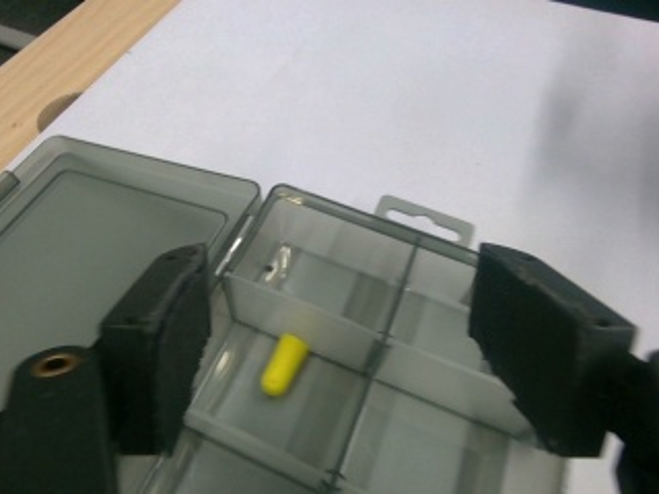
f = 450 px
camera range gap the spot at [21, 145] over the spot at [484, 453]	4 inches
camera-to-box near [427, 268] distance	8 inches
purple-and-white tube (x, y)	purple-and-white tube not found
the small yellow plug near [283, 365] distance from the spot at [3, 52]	70 inches
